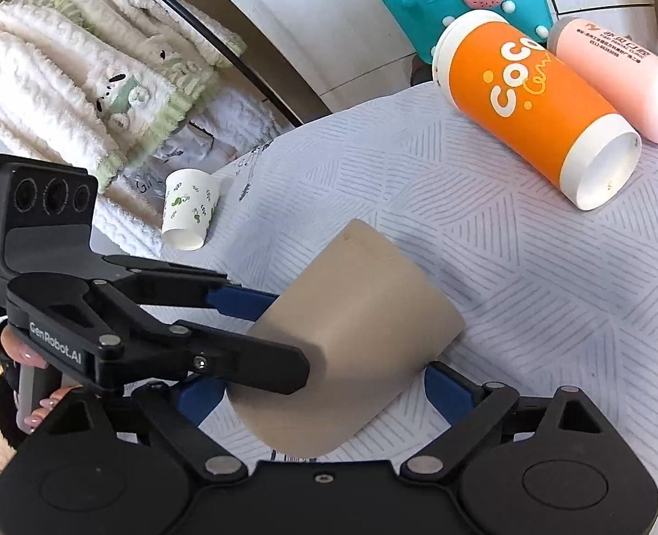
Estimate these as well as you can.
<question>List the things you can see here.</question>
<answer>Grippers, tan cylinder, cups, pink bottle, patterned cloth, fluffy blanket</answer>
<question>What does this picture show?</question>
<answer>Black grippers with blue pads are around a tan cylindrical object on a patterned cloth, with paper cups and a pink container nearby.</answer>
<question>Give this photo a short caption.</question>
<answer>Grippers handling a tan cylinder</answer>
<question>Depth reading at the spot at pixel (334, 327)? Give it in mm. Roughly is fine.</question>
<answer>Somewhere near 117 mm.</answer>
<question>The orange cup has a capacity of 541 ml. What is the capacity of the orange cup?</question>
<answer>The orange cup holds 541 ml.</answer>
